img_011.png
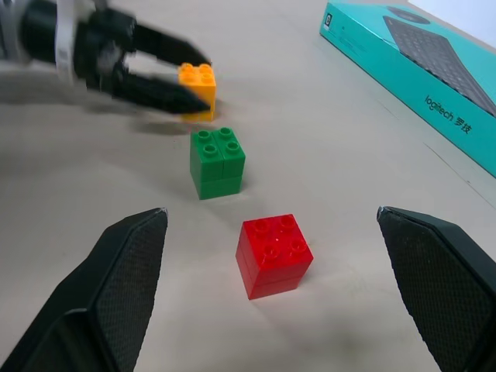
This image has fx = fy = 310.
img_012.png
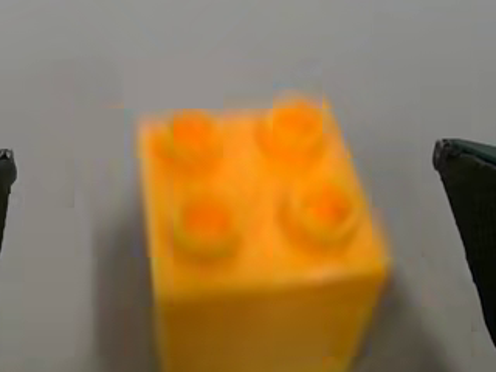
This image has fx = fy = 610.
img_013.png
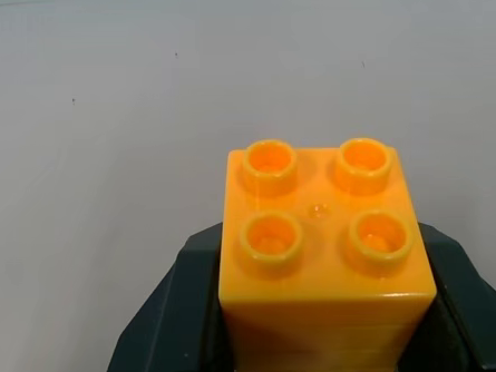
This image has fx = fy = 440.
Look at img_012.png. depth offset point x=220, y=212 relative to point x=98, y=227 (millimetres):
-33
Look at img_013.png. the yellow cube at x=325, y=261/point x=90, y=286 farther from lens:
point x=90, y=286
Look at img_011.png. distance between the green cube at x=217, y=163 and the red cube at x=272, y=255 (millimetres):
75
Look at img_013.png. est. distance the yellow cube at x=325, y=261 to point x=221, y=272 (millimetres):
16
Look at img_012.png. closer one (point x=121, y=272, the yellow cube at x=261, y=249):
yellow cube at x=261, y=249
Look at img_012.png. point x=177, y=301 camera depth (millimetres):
85
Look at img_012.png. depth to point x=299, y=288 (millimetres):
88
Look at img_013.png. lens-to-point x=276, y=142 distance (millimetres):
81
